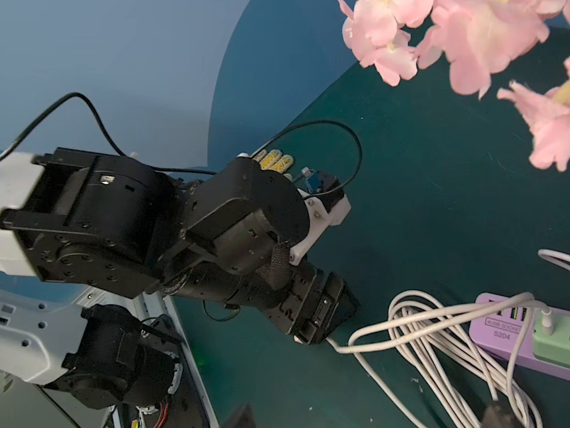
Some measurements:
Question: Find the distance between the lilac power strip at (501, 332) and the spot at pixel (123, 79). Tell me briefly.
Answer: Looks like 0.644 metres.

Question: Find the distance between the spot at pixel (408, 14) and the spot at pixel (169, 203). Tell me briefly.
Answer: Looks like 0.190 metres.

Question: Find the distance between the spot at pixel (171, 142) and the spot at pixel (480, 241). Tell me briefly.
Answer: Looks like 0.565 metres.

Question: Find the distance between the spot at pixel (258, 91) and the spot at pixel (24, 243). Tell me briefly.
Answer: Looks like 0.536 metres.

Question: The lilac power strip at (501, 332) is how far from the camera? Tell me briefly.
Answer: Around 0.313 metres.

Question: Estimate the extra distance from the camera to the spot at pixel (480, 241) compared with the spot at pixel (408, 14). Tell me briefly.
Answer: It's 0.234 metres farther away.

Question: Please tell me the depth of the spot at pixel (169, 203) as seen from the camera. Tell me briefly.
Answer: 0.273 metres.

